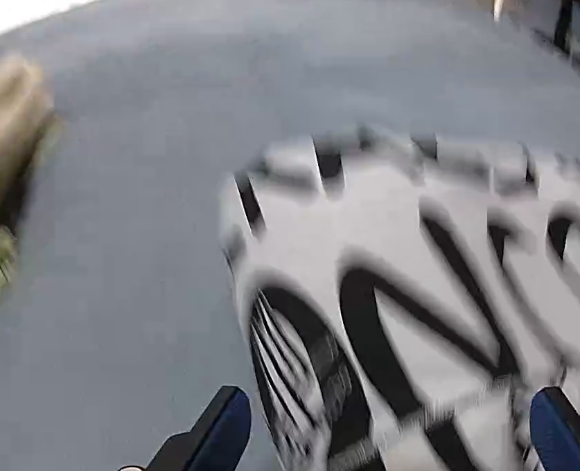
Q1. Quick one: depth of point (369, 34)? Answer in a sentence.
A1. Relative to the camera, point (369, 34) sits at a depth of 53.3 centimetres.

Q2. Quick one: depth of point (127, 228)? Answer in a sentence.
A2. Relative to the camera, point (127, 228) sits at a depth of 28.7 centimetres.

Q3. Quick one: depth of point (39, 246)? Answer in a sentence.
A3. Relative to the camera, point (39, 246) sits at a depth of 28.0 centimetres.

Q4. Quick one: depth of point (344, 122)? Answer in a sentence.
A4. Relative to the camera, point (344, 122) sits at a depth of 37.3 centimetres.

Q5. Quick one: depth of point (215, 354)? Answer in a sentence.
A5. Relative to the camera, point (215, 354) sits at a depth of 21.6 centimetres.

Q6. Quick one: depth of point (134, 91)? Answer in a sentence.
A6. Relative to the camera, point (134, 91) sits at a depth of 43.5 centimetres.

